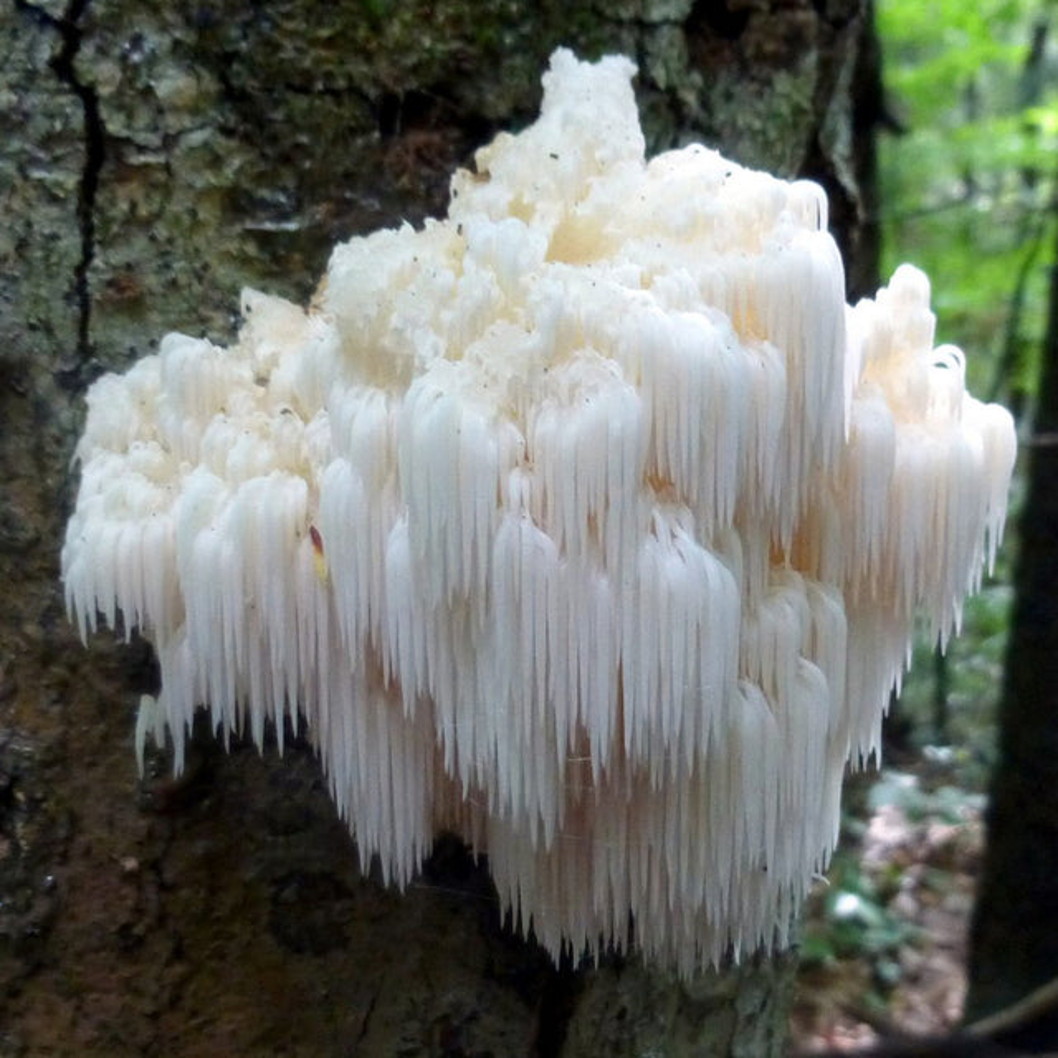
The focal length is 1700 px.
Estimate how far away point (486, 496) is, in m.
0.39
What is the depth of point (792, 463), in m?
0.41
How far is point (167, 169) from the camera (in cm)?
44.5
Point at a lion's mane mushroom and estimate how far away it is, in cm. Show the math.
Location: (559, 528)
Endpoints: (70, 521), (996, 534)
Span in the image = sqrt((996 - 70)^2 + (534 - 521)^2) = 926 px
Physical span ≈ 22.5 cm
Depth = focal length * physical span / span in the image = 1700 * 22.5 / 926 = 41.3 cm
